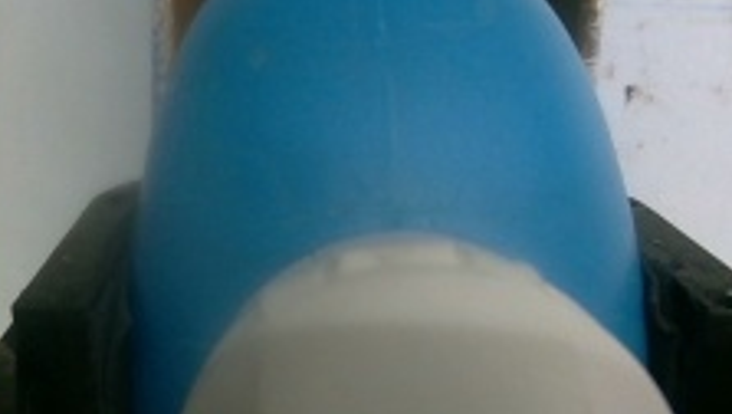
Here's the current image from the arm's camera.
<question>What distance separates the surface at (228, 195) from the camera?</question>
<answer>7.5 cm.</answer>
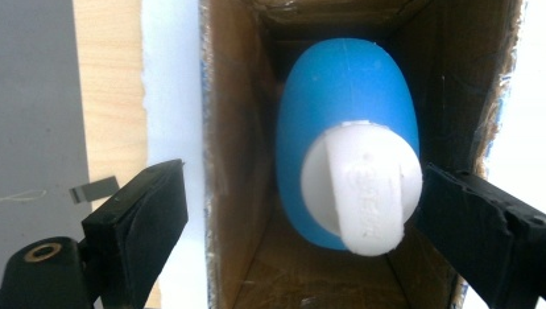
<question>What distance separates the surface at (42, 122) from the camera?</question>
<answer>100.9 cm.</answer>
